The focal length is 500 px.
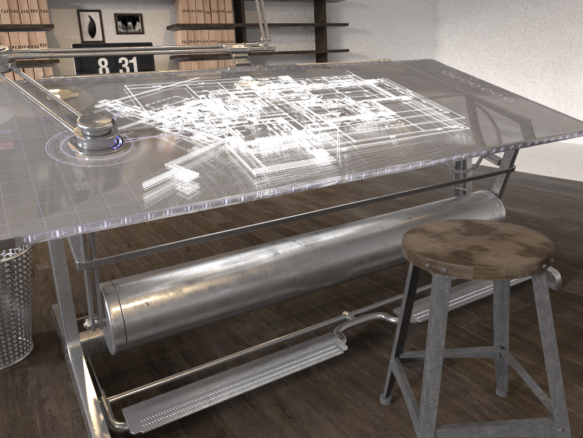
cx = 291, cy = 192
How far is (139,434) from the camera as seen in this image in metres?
1.31

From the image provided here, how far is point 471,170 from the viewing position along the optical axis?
2.21 metres

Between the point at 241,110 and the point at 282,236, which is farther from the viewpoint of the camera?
the point at 282,236

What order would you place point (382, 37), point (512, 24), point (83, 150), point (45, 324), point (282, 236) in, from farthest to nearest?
1. point (382, 37)
2. point (512, 24)
3. point (282, 236)
4. point (45, 324)
5. point (83, 150)

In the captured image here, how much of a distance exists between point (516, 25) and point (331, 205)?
12.0 ft

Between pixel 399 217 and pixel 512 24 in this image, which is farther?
pixel 512 24

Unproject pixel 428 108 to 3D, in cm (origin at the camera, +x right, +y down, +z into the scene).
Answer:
(52, -32, 190)

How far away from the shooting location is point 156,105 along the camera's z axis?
1.61 meters

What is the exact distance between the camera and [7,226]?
0.98 metres

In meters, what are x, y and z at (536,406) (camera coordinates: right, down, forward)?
(0.65, 0.57, 1.34)

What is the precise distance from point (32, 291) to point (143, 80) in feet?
3.74

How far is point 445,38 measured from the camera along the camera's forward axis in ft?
21.0

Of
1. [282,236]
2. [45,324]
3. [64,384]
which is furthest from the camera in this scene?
[282,236]

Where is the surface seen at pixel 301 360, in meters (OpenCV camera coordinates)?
(0.03, 0.49, 1.48)

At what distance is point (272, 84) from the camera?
193 cm

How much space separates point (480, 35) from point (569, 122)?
4475 mm

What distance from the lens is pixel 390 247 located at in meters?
1.76

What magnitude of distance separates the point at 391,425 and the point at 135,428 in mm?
644

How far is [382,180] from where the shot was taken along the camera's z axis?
4004 mm

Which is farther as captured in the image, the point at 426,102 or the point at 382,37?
the point at 382,37

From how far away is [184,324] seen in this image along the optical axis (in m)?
1.41

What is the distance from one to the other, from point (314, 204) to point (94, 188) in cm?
236

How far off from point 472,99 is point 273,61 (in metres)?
3.65
